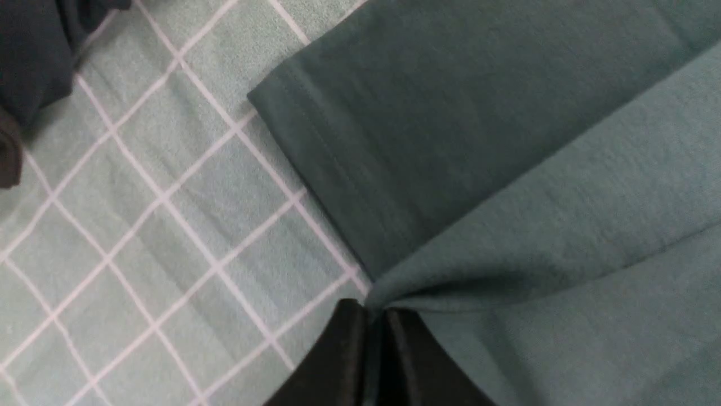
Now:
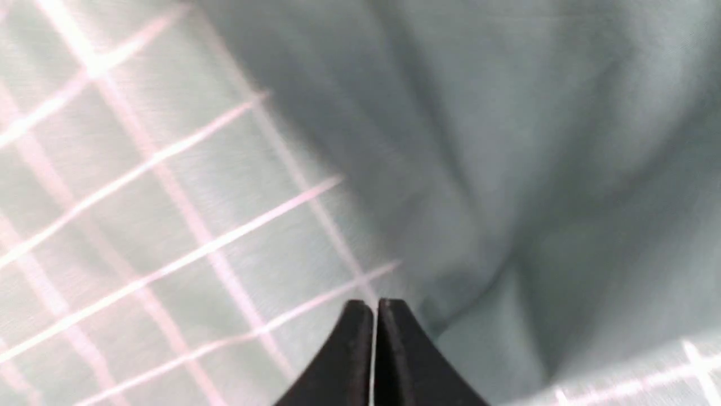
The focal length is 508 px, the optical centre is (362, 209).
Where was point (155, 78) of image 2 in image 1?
hidden
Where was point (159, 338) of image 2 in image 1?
out of view
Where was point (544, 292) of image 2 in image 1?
out of view
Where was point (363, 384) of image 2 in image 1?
on the gripper
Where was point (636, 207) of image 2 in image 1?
out of view
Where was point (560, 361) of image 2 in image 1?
out of view
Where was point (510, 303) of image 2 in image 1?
out of view
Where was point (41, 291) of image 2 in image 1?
out of view
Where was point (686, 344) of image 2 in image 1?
out of view
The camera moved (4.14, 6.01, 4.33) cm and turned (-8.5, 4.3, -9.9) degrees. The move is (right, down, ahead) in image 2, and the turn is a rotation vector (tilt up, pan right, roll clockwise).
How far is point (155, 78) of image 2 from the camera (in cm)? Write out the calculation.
In image 1: hidden, so can't triangulate
Estimated depth: about 18.4 cm
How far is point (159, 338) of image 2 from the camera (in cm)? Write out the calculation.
In image 1: out of view, so can't triangulate
Estimated depth: about 22.0 cm
